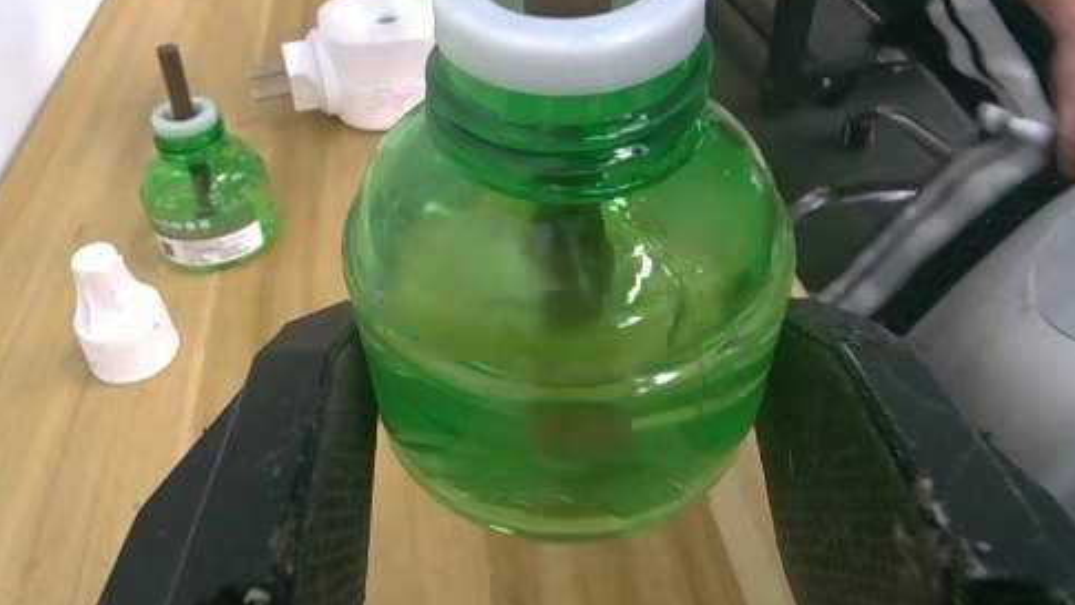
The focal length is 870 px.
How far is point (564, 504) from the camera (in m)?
0.084
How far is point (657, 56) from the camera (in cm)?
6.4
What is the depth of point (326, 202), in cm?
32.8
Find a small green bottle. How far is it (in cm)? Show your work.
Position in the image: (207, 193)
Edge pixels: (164, 47), (226, 264)
Size in pixels = sqrt((226 - 164)^2 + (264 - 47)^2) = 226 px
True size: about 7.3 cm
Distance = focal length * true size / size in pixels = 870 * 7.3 / 226 = 28.1 cm
